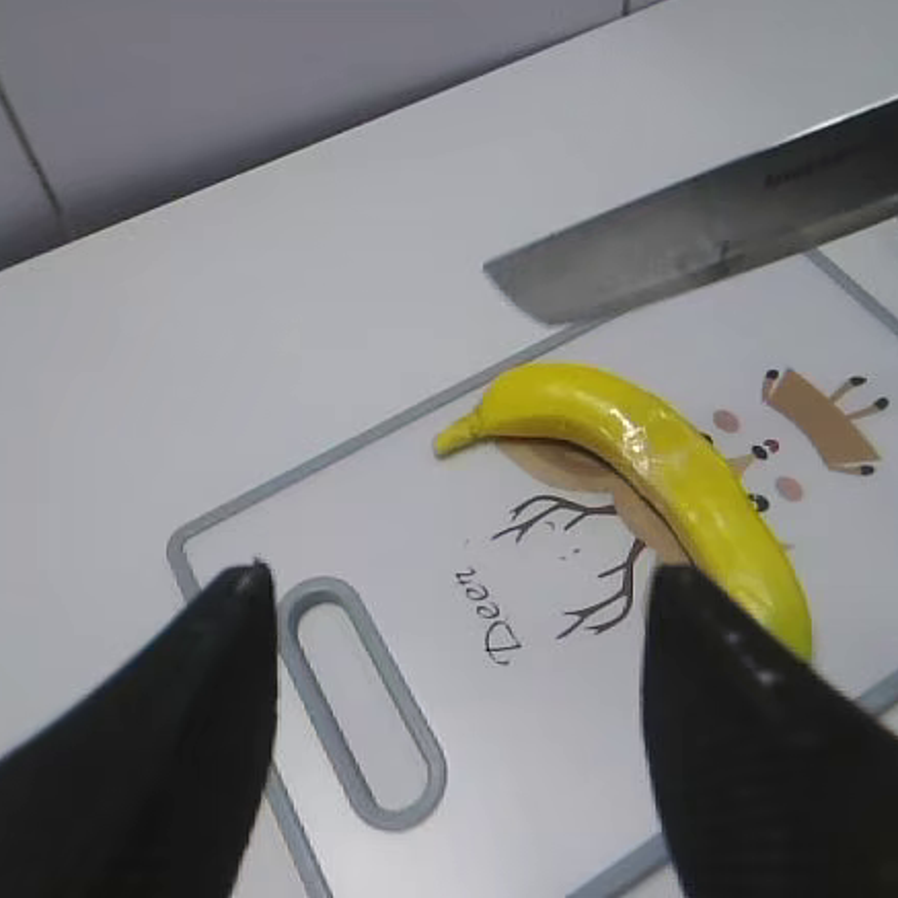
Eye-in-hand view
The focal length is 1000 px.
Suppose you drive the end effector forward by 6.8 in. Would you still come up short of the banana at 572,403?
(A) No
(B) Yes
(B) Yes
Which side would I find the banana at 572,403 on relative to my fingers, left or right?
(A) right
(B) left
(A) right
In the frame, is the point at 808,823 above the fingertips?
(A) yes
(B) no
(B) no
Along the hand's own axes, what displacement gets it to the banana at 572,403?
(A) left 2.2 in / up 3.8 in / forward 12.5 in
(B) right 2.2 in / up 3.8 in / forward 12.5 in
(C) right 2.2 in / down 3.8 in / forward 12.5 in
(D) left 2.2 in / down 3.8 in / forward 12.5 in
(C) right 2.2 in / down 3.8 in / forward 12.5 in
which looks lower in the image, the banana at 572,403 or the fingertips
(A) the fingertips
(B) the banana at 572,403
(A) the fingertips
